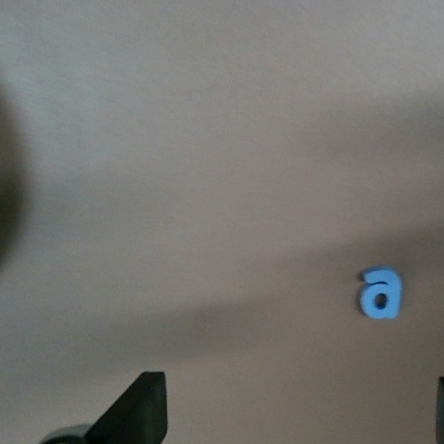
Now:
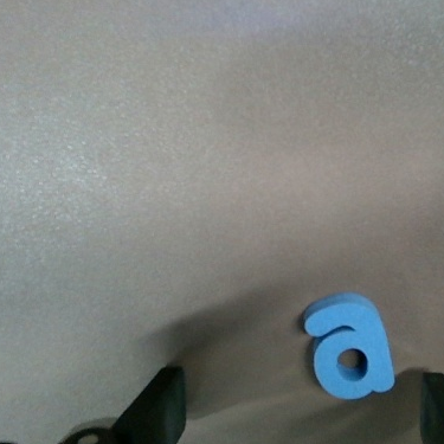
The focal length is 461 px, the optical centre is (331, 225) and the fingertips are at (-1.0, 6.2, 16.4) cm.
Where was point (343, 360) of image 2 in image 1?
[377, 298]
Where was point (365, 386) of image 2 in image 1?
[382, 313]
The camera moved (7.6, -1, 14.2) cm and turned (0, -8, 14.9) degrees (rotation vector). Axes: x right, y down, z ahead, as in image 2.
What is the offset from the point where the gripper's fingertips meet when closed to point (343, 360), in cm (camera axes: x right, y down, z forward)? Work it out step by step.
Match in image 1: (377, 298)
Lens distortion: small
Corrected for the turn = (377, 298) rotated by (0, 8, -14.9) degrees = (461, 277)
Parallax in x = 461 - 343 = 118 px
Pixels from centre = 461 - 331 = 130 px
Depth = (focal length * move right - pixels from centre * move ahead) / parallax = (461 * 7.6 - 130 * 14.2) / 118 = (3503.6 - 1846) / 118 = 1657.6 / 118 = 14.0 cm
Right of the camera = (x - centre x) * depth / focal length = (343 - 331) * 14.0 / 461 = 0.4 cm
Down from the camera = (y - centre y) * depth / focal length = (360 - 225) * 14.0 / 461 = 4.1 cm
From the fingertips = (right, down, depth) - fingertips = (0.4, 4.1, 14.0) - (-1.0, 6.2, 16.4) = (1.4, -2.1, -2.4) cm
If I closed now, would that point be between the fingertips? no
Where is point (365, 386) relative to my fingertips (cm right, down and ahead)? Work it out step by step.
Match in image 1: (382, 313)
Lens distortion: small
Corrected for the turn = (382, 313) rotated by (0, 8, -14.9) degrees = (470, 291)
Parallax in x = 470 - 365 = 105 px
Pixels from centre = 470 - 331 = 139 px
Depth = (focal length * move right - pixels from centre * move ahead) / parallax = (461 * 7.6 - 139 * 14.2) / 105 = (3503.6 - 1973.8) / 105 = 1529.8 / 105 = 14.6 cm
Right of the camera = (x - centre x) * depth / focal length = (365 - 331) * 14.6 / 461 = 1.1 cm
Down from the camera = (y - centre y) * depth / focal length = (386 - 225) * 14.6 / 461 = 5.1 cm
From the fingertips = (right, down, depth) - fingertips = (1.1, 5.1, 14.6) - (-1.0, 6.2, 16.4) = (2.1, -1.1, -1.8) cm
If I closed now, would that point be between the fingertips? maybe
